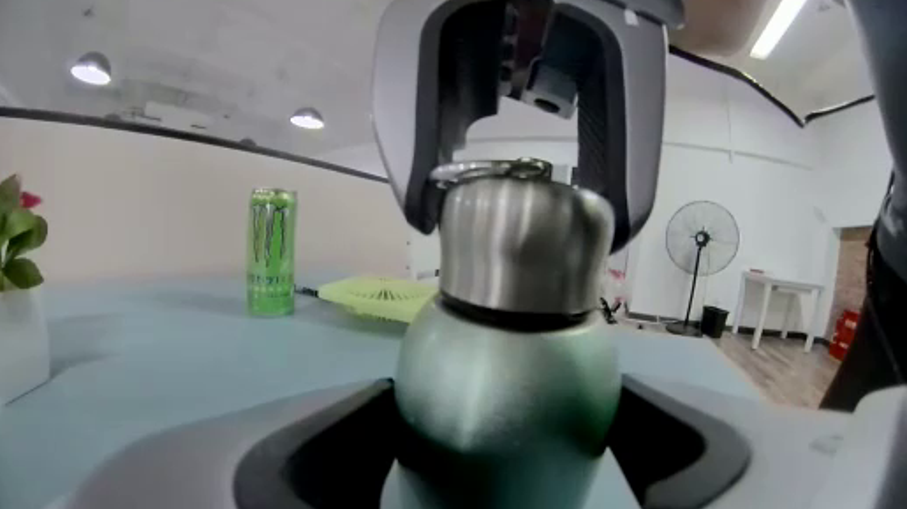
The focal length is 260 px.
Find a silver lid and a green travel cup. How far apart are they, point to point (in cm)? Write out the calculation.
Silver lid: pixel (523, 238), depth ≈ 7.2 cm
Green travel cup: pixel (508, 411), depth ≈ 7.2 cm
Gap across the image ≈ 5.1 cm
Depth gap = 7.2 − 7.2 = 0.0 cm
Distance = √(gap across the image² + depth gap²) = √(5.1² + 0.0²) = 5.1 cm
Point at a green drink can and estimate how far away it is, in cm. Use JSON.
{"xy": [272, 252], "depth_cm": 25.6}
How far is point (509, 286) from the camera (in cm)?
7.6
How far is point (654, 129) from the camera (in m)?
0.067
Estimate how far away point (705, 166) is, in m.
2.404
